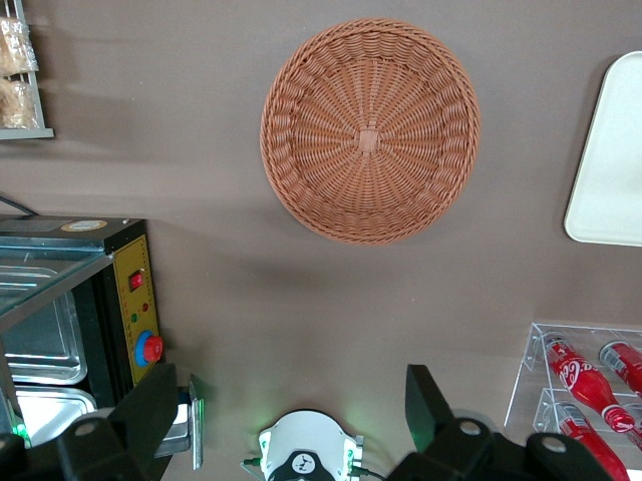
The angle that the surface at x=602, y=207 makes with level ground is 0°.
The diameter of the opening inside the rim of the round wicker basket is 277 mm.
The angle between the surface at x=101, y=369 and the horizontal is 16°.
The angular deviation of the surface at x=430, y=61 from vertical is 32°.
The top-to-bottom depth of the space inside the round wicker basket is 44 mm.
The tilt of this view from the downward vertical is 18°.
